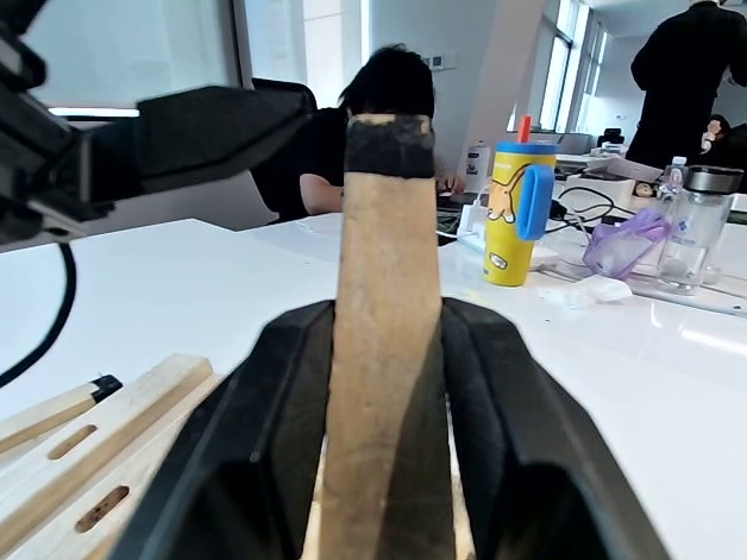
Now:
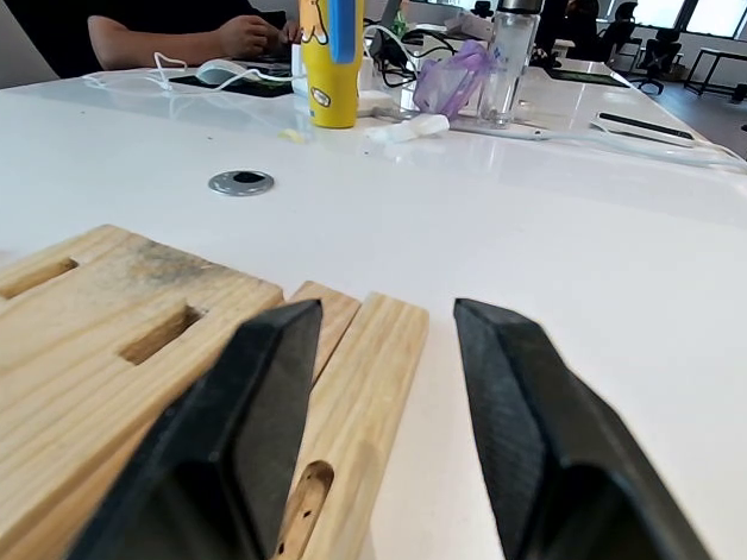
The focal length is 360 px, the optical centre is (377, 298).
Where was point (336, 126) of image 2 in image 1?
[507, 284]
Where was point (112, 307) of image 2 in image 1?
hidden
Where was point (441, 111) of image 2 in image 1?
[618, 274]
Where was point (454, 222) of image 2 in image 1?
[680, 436]
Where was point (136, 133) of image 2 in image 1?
hidden
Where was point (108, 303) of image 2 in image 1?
hidden
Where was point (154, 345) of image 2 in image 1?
out of view
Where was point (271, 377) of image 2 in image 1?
on the gripper
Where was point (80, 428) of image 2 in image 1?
out of view
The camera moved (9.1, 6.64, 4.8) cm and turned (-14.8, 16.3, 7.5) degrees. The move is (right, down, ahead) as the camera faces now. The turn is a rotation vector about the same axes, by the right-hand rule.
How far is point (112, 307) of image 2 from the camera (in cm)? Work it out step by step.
Same point in image 1: hidden, so can't triangulate
Depth by eye ≈ 16.8 cm
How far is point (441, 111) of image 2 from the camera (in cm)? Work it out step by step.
Same point in image 1: (618, 274)
Lens distortion: small
Corrected for the turn = (618, 274) rotated by (14.8, -16.3, -7.5) degrees = (489, 163)
Shift in y = 163 - 111 = 52 px
Pixels from centre = 163 - 298 = -135 px
Depth = (focal length × move down - pixels from centre × move ahead) / shift = (360 × 6.64 - (-135) × 4.8) / 52 = (2390.4 - (-648)) / 52 = 3038.4 / 52 = 58.4 cm
